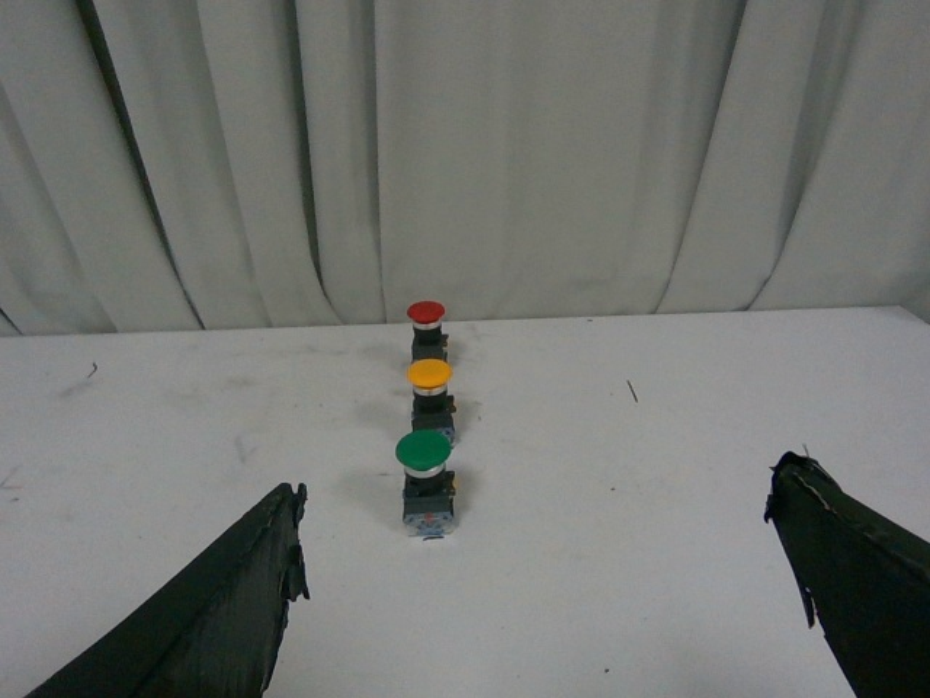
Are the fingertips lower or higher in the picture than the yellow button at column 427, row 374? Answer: In the picture, the fingertips appear lower than the yellow button at column 427, row 374.
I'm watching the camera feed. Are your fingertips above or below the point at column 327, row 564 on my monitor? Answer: The fingertips appear above the point at column 327, row 564 in the shot.
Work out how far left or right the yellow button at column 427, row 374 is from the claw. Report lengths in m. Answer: 0.041 m to the left to line up with the yellow button at column 427, row 374.
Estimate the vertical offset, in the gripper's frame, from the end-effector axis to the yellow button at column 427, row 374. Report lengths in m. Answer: The TCP, moving up or down in the gripper's frame to center on the yellow button at column 427, row 374, needs to go 0.183 m down.
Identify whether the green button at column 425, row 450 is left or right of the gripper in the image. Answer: The answer is left.
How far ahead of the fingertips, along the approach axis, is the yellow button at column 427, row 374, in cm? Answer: Around 33.1 cm forward.
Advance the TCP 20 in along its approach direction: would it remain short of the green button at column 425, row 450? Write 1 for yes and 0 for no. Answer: 0
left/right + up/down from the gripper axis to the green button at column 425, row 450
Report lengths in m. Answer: To center the green button at column 425, row 450 on the tool axis, the gripper moves 0.037 m to the left and 0.185 m down.
